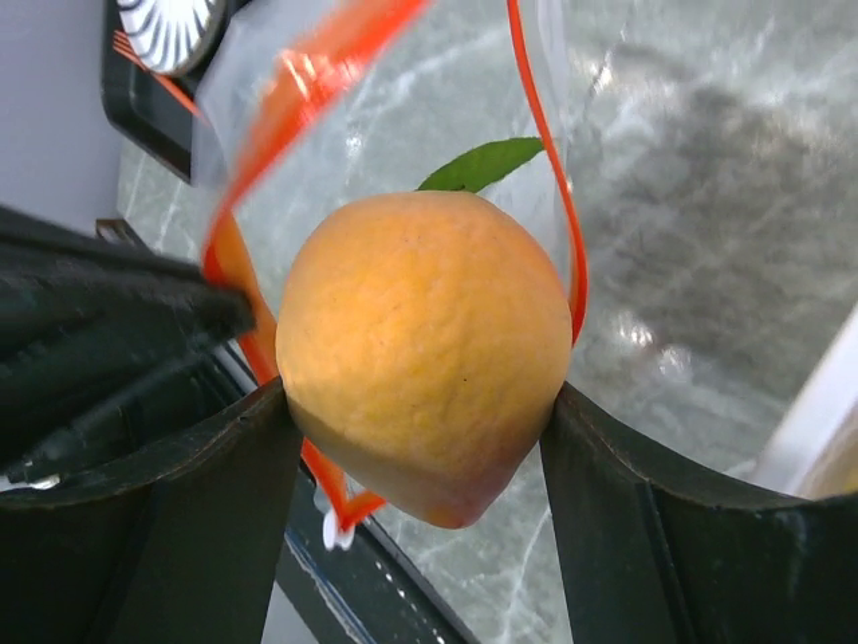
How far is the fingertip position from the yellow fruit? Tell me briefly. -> About 47 mm.
